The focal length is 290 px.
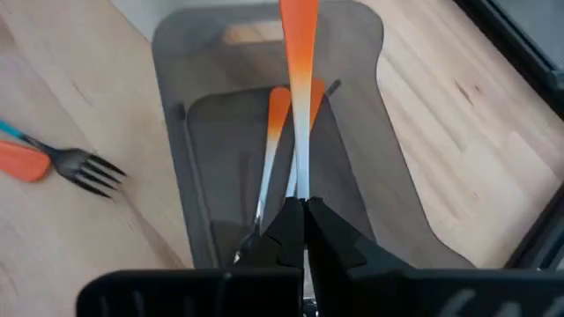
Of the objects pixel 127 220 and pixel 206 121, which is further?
pixel 206 121

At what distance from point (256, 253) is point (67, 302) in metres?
0.178

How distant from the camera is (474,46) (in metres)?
0.320

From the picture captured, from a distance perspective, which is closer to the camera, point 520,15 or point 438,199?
point 438,199

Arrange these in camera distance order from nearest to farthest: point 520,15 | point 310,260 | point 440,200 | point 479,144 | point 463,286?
point 463,286
point 310,260
point 440,200
point 479,144
point 520,15

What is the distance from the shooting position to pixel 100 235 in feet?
0.613

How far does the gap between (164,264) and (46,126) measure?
0.417 feet

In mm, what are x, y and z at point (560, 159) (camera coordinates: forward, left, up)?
(301, -297, 1)

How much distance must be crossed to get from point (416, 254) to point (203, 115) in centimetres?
20.5

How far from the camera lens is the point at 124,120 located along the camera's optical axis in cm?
21.0

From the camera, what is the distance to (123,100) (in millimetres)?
214

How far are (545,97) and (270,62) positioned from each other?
1.032 ft

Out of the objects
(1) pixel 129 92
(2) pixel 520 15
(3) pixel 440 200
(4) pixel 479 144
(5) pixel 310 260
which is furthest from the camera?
(2) pixel 520 15

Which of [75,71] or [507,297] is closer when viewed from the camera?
[507,297]

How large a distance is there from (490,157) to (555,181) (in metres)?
0.080

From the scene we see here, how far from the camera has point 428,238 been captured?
0.787 ft

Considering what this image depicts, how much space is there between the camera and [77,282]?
0.582 ft

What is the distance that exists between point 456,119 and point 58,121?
34.3 cm

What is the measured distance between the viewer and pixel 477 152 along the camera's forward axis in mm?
278

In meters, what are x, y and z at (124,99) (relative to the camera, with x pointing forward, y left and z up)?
(0.214, 0.118, 0.046)

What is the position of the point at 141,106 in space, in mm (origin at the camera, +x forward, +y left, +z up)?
(216, 106, 41)

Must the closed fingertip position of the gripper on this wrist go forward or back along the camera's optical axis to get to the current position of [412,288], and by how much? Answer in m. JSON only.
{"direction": "back", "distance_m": 0.071}

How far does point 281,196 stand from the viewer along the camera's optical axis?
21.5 cm

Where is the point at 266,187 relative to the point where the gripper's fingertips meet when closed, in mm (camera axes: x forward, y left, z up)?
(106, 21, -2)

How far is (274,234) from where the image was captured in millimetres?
75

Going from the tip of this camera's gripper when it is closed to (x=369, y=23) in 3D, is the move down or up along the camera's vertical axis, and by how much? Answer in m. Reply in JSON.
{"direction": "up", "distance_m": 0.108}

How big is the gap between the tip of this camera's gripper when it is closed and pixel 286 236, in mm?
37
